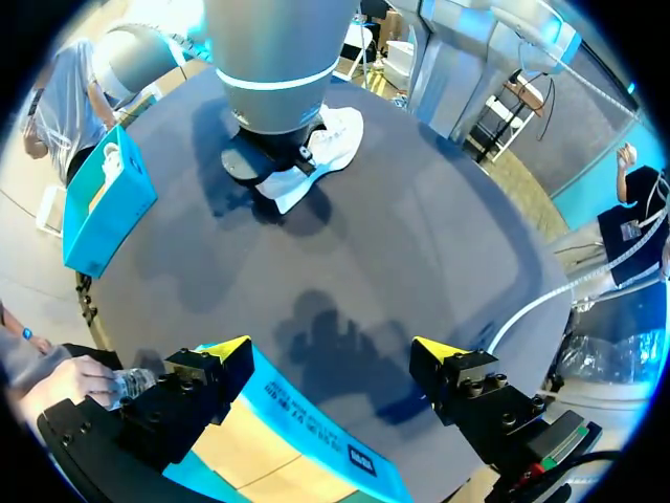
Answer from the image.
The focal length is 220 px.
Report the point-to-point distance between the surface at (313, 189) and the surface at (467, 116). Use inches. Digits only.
29.4
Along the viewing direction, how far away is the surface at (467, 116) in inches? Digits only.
24.8
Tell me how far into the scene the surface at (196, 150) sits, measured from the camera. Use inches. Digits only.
17.6
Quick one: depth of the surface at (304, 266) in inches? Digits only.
14.5
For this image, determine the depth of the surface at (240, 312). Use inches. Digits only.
13.5
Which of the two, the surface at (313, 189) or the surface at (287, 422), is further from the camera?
surface at (313, 189)
